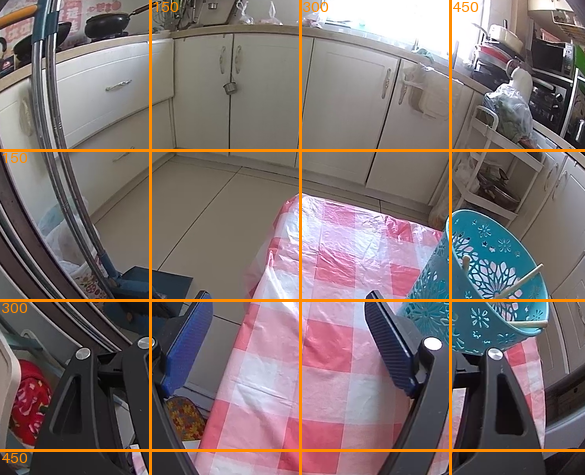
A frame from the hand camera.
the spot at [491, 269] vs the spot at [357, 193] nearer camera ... spot at [491, 269]
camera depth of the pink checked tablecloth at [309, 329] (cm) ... 25
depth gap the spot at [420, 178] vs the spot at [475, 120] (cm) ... 34
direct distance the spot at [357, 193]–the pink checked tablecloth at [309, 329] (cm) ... 107
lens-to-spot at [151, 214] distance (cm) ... 94
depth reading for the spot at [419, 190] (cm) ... 109
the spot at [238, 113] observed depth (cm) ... 105
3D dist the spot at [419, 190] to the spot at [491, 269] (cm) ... 103
